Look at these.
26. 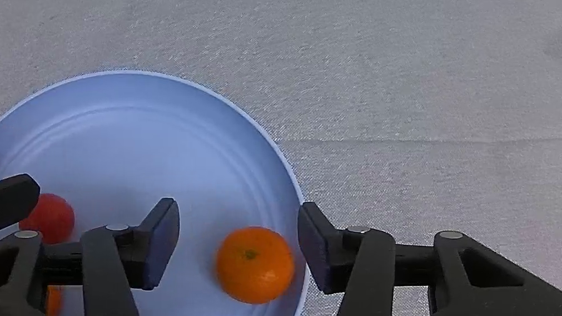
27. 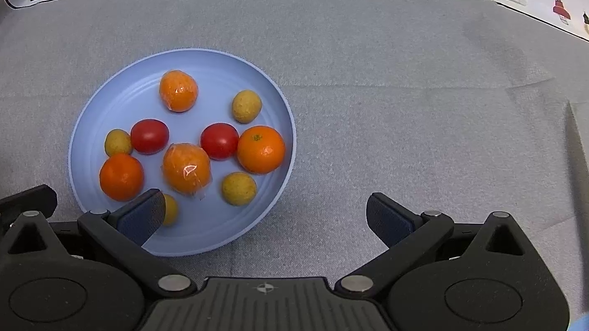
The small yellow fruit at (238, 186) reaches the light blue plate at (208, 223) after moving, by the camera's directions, 24 mm left, 31 mm down and 0 mm back.
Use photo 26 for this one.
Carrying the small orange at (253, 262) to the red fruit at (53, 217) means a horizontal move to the left in the frame.
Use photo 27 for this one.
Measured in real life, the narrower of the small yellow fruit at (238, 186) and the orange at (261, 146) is the small yellow fruit.
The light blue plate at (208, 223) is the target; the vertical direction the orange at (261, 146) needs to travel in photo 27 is down.
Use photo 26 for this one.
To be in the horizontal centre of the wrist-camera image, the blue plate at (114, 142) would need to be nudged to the right.
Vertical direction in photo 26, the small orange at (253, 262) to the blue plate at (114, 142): up.
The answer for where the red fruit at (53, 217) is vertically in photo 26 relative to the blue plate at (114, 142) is down.
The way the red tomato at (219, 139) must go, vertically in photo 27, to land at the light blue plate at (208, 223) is down.
